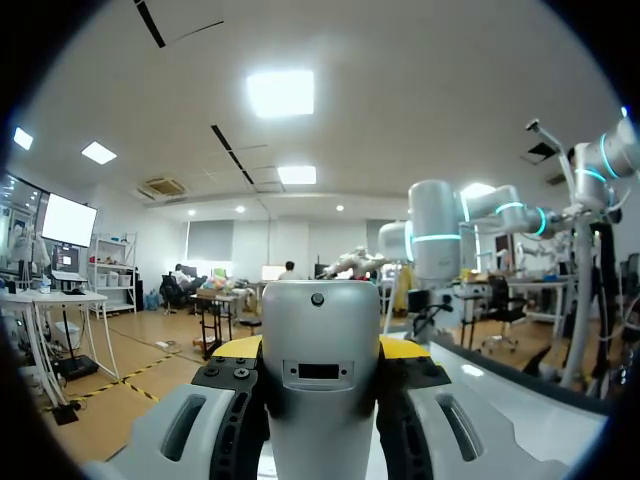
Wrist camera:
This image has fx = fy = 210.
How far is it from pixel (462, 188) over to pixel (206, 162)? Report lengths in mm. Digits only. 4768
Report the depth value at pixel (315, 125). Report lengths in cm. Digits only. 215.7
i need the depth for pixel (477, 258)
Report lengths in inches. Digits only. 167.2
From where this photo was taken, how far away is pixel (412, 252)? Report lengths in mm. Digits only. 440
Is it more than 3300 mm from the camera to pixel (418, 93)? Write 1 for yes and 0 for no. 0
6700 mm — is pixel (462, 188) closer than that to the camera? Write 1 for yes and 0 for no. 1
